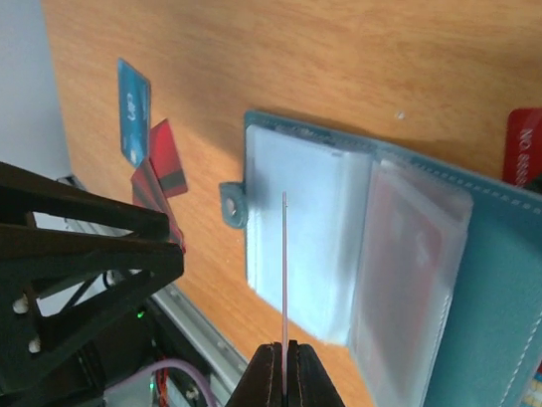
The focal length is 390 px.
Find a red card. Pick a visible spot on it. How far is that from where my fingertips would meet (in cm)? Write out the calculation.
Where the fingertips would meet: pixel (285, 364), depth ≈ 9.5 cm
Red card: pixel (164, 156), depth ≈ 29.4 cm
Forward = object depth − fingertip depth = 29.4 − 9.5 = 19.9 cm
Right of the fingertips ≈ -8.9 cm
Down from the fingertips ≈ -8.6 cm
Distance = √(forward² + right² + down²) = √(19.9² + (-8.9)² + (-8.6)²) = 23.4 cm
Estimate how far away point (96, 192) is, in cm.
45.6
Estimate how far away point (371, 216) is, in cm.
15.2
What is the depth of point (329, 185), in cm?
15.9
